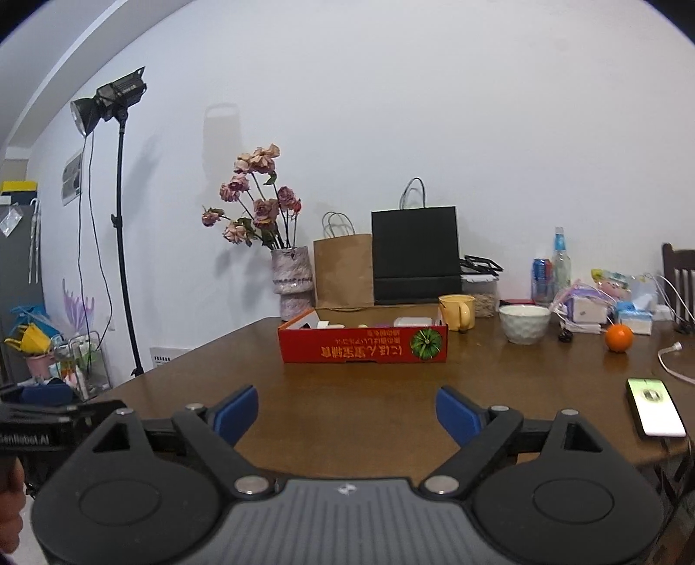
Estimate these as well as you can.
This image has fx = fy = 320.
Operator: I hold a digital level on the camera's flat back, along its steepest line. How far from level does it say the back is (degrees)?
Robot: About 84°.
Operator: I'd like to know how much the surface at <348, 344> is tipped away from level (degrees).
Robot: About 90°.
